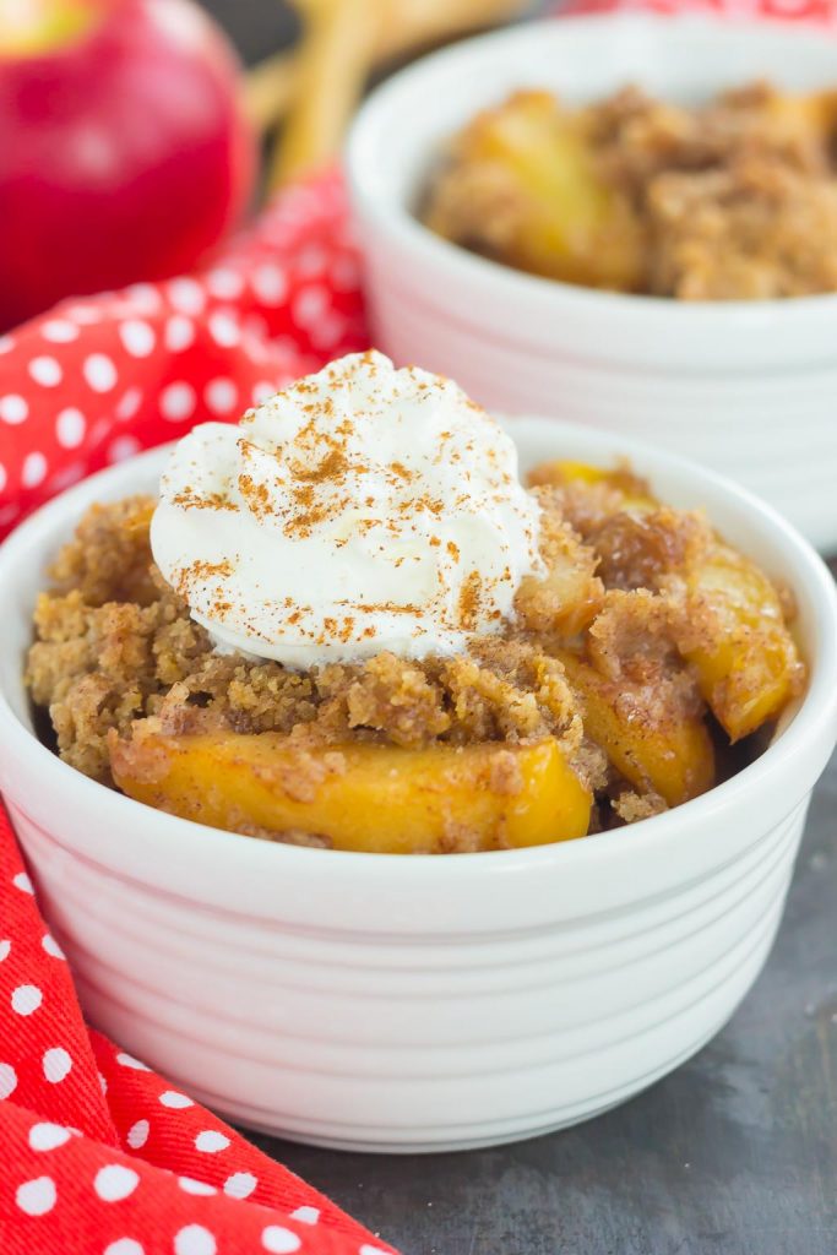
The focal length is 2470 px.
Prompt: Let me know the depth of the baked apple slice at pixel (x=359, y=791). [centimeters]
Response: 28.4 centimeters

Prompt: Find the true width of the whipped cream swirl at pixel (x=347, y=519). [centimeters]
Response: 4.8 centimeters

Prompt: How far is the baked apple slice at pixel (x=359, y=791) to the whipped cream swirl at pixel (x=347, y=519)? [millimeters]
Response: 39 millimeters

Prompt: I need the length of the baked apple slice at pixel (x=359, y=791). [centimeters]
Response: 5.5 centimeters

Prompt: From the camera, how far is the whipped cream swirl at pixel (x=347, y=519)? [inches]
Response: 12.0 inches

